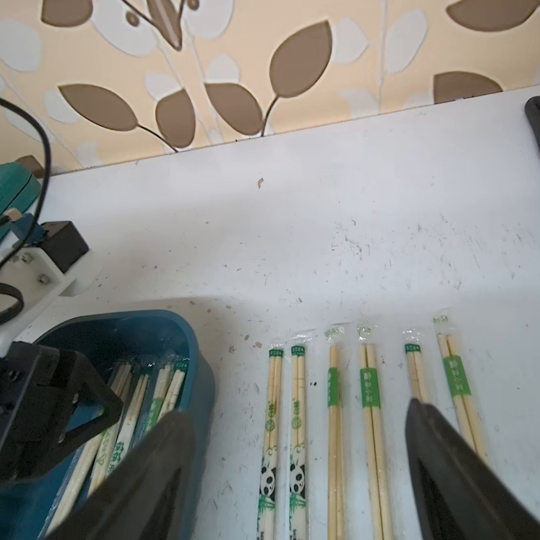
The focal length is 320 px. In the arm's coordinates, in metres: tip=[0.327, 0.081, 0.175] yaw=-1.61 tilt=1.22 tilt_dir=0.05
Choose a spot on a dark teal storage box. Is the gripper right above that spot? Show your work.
Dark teal storage box: at (2, 512)
Where the gripper would land: (351, 506)
Gap right in the image ≈ -0.256 m
Gap up in the image ≈ -0.002 m
Image right, in the arm's axes = (cos(yaw), sin(yaw)) = (cos(-1.61), sin(-1.61)) = (-0.039, -0.999)
Image up, in the arm's axes = (-sin(yaw), cos(yaw)) = (0.999, -0.039)
Move = gap right × image right + gap up × image up = -0.256 × (-0.039, -0.999) + (-0.002) × (0.999, -0.039) = (0.008, 0.256) m
Goal = tip + move = (0.327, 0.081) + (0.008, 0.256) = (0.335, 0.337) m
Length of the move = √(0.008² + 0.256²) = 0.256 m
Lined up (within 0.02 m)? 0.256 ≥ 0.02, so no
